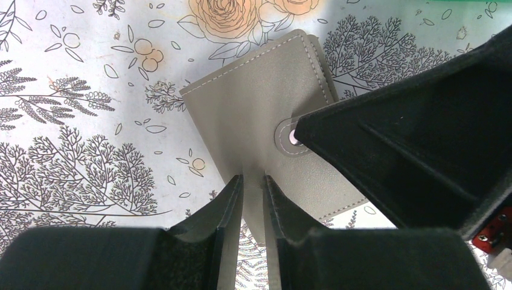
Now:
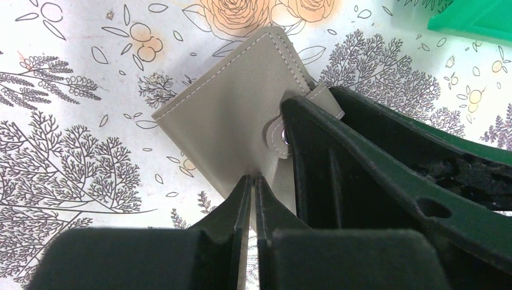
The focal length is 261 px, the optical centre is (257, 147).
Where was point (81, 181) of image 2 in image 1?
[103, 186]
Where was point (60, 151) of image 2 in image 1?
[84, 160]
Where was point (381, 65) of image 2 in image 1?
[381, 46]
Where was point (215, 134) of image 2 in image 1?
[216, 130]
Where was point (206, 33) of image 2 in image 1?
[200, 39]
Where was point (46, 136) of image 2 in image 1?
[72, 147]
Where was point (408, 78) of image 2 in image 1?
[414, 56]
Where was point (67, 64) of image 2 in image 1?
[85, 82]
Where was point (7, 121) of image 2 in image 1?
[42, 136]
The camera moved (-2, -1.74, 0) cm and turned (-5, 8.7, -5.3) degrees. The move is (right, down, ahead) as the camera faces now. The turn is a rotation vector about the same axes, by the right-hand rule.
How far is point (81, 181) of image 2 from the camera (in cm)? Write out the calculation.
Match in image 1: (103, 186)
Lens distortion: small
With the camera's turn undone = (103, 186) rotated by (5, -8.7, 5.3) degrees = (43, 148)
Shift in x = 43 - 81 = -38 px
Pixels from centre = 43 - 257 = -214 px
Depth = (focal length · move right - pixels from centre · move ahead) / shift = (261 · (-2) - (-214) · 0) / (-38) = (-522 - 0) / (-38) = -522 / (-38) = 13.7 cm
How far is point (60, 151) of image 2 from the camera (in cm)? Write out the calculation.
Match in image 1: (84, 160)
Lens distortion: small
With the camera's turn undone = (84, 160) rotated by (5, -8.7, 5.3) degrees = (20, 117)
Shift in x = 20 - 60 = -40 px
Pixels from centre = 20 - 257 = -237 px
Depth = (focal length · move right - pixels from centre · move ahead) / shift = (261 · (-2) - (-237) · 0) / (-40) = (-522 - 0) / (-40) = -522 / (-40) = 13.1 cm
